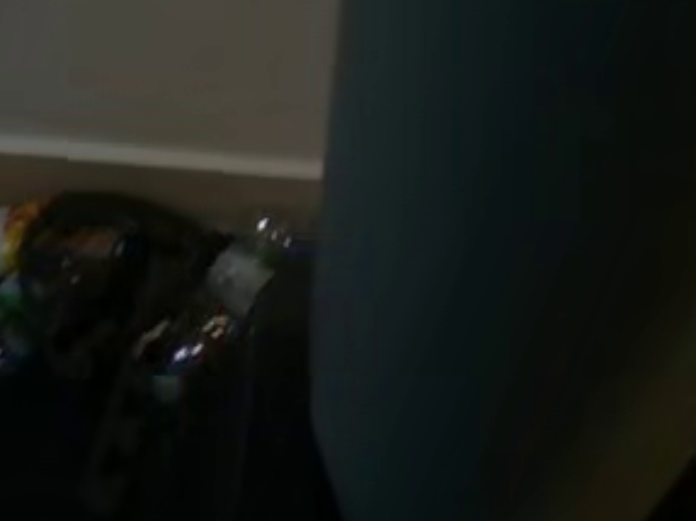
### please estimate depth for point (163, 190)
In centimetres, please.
73.3 centimetres

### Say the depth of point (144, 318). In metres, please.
0.706 metres

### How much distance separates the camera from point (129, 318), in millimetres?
705 millimetres

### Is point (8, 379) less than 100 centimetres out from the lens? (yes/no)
Yes

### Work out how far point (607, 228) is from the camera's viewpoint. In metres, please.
0.050 metres

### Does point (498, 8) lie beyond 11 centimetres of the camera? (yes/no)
No

